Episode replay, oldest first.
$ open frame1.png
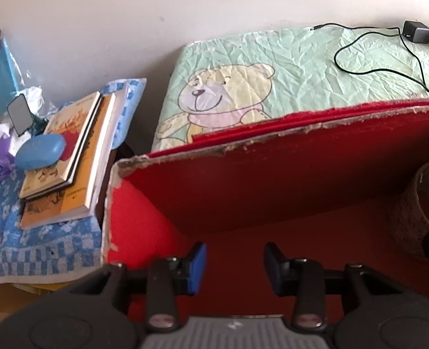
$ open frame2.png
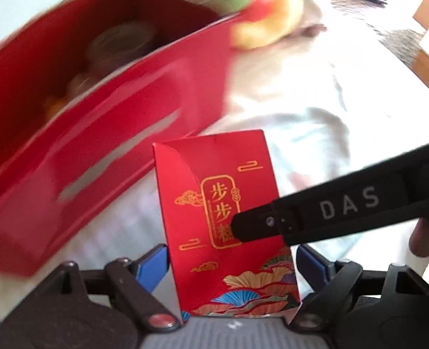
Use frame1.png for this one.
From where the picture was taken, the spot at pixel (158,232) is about 18.4 cm away.
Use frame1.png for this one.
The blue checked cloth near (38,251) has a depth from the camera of 31.0 cm.
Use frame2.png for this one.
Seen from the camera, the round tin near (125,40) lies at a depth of 30.9 cm.
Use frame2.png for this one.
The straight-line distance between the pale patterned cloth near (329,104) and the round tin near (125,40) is 30.3 cm.
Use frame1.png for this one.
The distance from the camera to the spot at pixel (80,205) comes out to 31.0 cm.
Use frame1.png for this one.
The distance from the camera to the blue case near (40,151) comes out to 34.3 cm.
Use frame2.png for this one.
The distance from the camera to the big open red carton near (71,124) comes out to 14.7 cm.
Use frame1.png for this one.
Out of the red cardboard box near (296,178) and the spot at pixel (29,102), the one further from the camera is the spot at pixel (29,102).
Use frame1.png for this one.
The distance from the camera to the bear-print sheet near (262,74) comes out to 37.3 cm.
